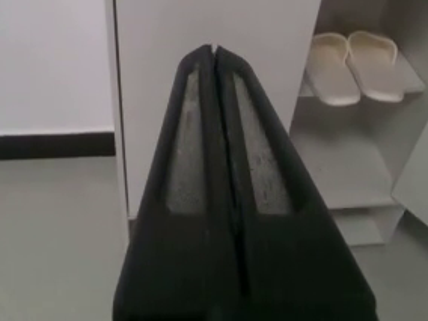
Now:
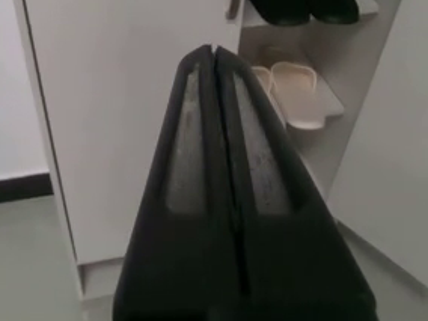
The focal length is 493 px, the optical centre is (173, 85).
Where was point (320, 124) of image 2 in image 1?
[399, 98]
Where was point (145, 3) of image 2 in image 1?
out of view
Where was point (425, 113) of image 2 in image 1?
out of view
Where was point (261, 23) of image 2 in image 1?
out of view
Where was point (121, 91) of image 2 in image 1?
[196, 29]
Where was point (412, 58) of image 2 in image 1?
out of view
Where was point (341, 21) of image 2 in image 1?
out of view
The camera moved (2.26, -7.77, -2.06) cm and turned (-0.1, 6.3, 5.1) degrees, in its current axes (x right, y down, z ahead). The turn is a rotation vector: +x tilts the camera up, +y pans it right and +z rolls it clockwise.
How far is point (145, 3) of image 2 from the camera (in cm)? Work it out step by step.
Match in image 1: out of view, so can't triangulate
Estimated depth: about 55.6 cm
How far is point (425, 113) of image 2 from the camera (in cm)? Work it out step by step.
Match in image 1: out of view, so can't triangulate
Estimated depth: about 72.6 cm
